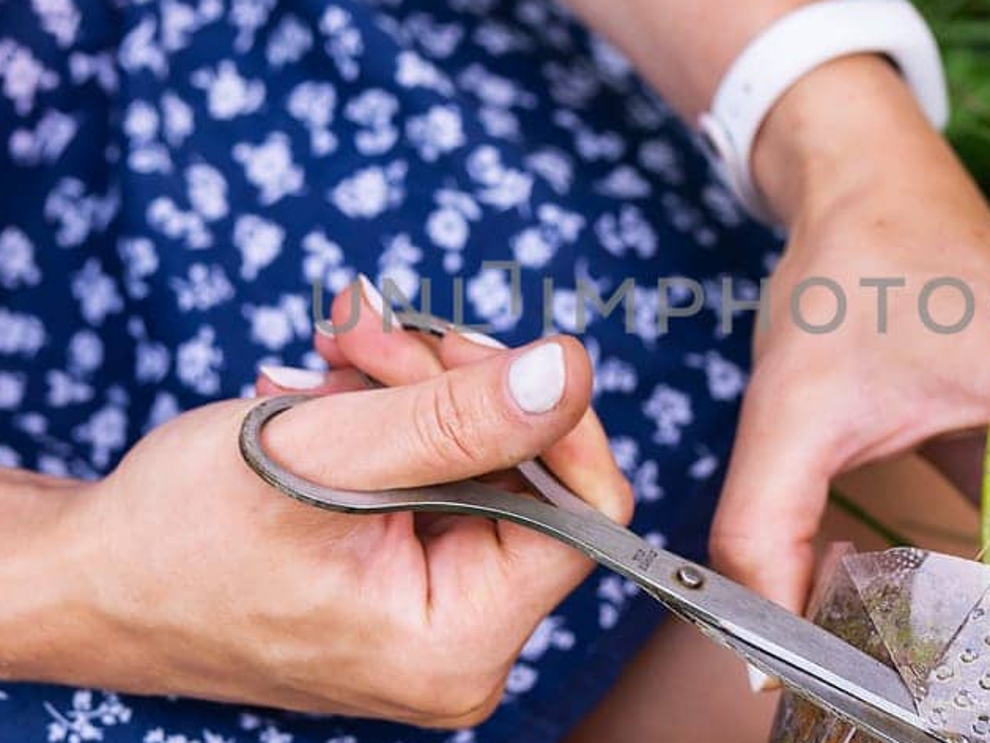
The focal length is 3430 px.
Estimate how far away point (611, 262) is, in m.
0.90
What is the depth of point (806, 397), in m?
0.78
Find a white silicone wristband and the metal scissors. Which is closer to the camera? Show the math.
White silicone wristband: pixel (806, 57), depth ≈ 85.0 cm
Metal scissors: pixel (671, 591), depth ≈ 70.4 cm
Compare the depths: 70.4 < 85.0
Answer: metal scissors
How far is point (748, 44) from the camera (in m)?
0.87
